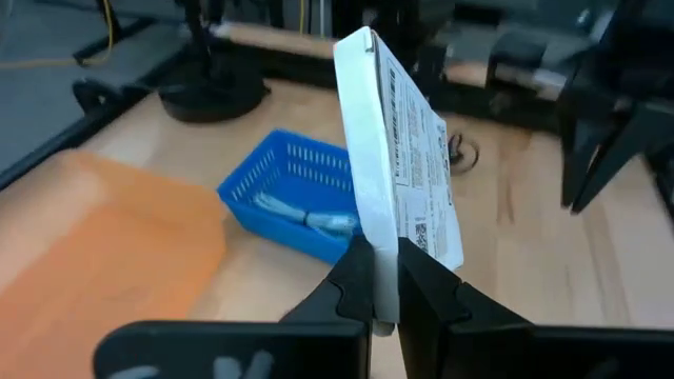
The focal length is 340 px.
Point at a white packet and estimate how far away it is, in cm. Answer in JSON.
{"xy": [405, 174], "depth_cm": 11.9}
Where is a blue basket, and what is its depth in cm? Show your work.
Position in the image: (282, 195)
Endpoints: (276, 241), (316, 140)
Apparent span = sqrt((316 - 276)^2 + (241 - 140)^2) = 109 px
Real span: about 11.6 cm
Distance = focal length * real span / apparent span = 340 * 11.6 / 109 = 36.2 cm
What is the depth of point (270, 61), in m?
0.579
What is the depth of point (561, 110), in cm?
24.8
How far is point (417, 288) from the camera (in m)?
0.071
